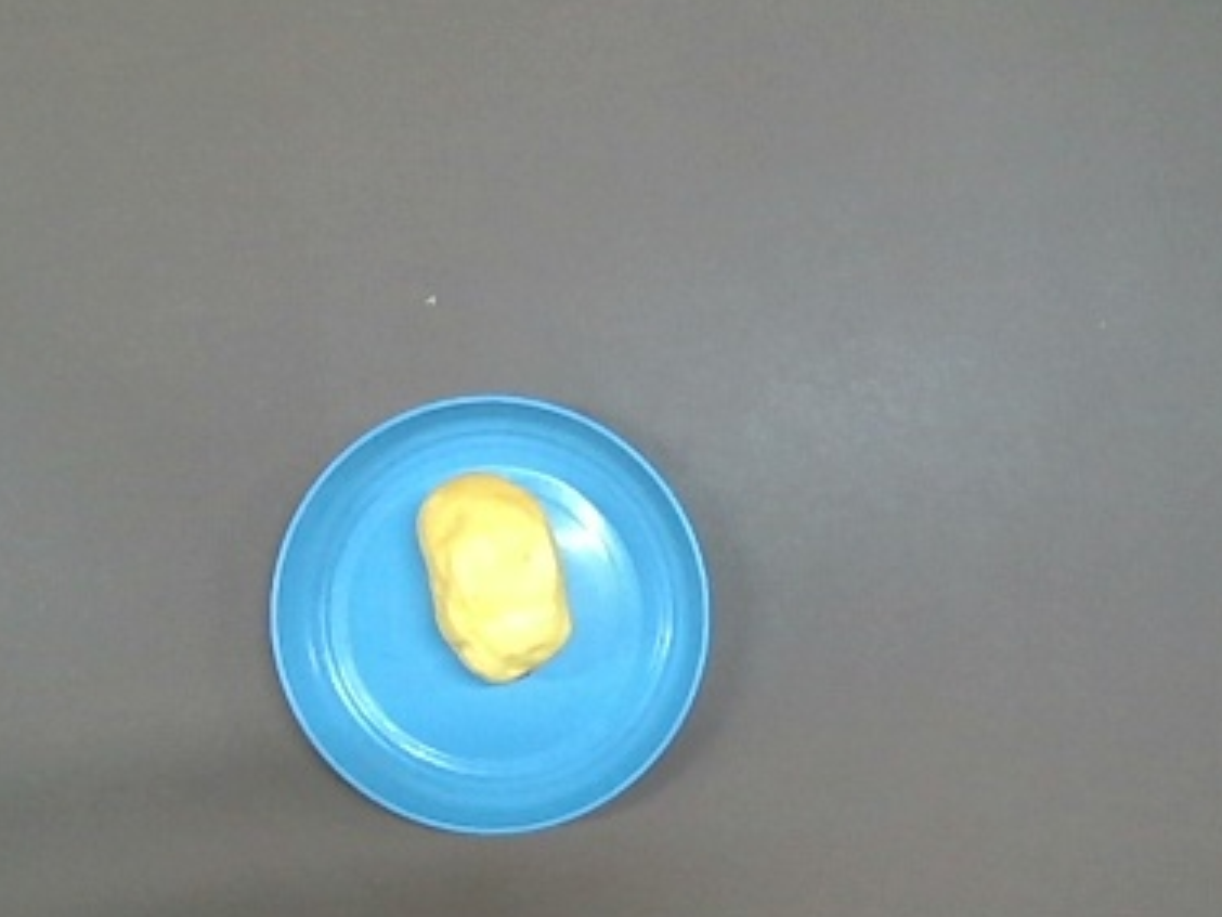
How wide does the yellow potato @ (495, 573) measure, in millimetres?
55 millimetres, roughly.
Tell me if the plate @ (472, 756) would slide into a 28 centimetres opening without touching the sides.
Yep
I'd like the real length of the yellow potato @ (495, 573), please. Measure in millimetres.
around 88 millimetres
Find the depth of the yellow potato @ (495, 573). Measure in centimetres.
It's roughly 53 centimetres from the lens.
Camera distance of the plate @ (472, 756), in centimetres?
Estimated at 58 centimetres.
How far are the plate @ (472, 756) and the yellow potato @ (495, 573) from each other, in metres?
Looks like 0.10 metres.
